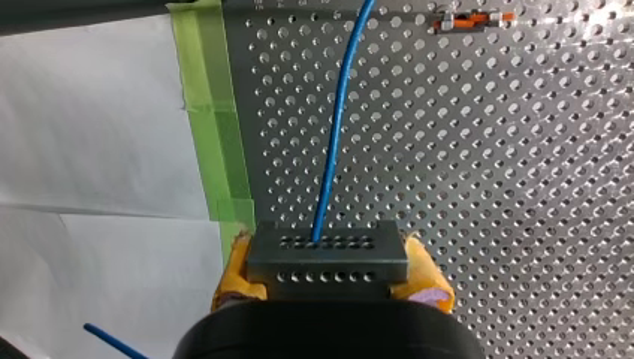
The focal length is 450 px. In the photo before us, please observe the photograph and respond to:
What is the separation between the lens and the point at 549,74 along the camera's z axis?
0.384 metres

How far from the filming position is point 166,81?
0.438 metres

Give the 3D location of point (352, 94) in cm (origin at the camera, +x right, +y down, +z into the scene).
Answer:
(3.1, -9.0, 41.7)

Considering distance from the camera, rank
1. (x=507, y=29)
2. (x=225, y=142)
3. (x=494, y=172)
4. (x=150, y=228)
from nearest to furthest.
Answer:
(x=507, y=29) → (x=494, y=172) → (x=225, y=142) → (x=150, y=228)

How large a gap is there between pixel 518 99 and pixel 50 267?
1.830 feet

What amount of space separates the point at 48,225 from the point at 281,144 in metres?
0.308

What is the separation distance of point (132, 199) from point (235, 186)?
0.403ft

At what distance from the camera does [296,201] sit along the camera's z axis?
18.22 inches

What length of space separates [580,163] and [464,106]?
11.7 cm

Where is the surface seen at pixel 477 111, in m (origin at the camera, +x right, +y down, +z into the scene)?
(0.142, -0.072, 0.403)

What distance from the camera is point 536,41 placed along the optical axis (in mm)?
376

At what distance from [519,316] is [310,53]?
1.119 feet

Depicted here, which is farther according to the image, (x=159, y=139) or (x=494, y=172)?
(x=159, y=139)

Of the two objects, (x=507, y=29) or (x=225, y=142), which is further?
(x=225, y=142)

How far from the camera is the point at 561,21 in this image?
0.368 m

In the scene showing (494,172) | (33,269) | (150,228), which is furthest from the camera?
(33,269)

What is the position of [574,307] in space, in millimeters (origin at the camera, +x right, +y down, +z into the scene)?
(259, 117, 458)

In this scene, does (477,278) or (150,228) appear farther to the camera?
(150,228)

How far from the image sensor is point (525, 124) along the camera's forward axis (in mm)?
402

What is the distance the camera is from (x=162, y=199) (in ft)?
1.600

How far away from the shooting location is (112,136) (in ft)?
1.547

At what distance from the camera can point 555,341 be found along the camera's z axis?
0.475 meters

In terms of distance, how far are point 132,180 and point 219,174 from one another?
0.330 ft
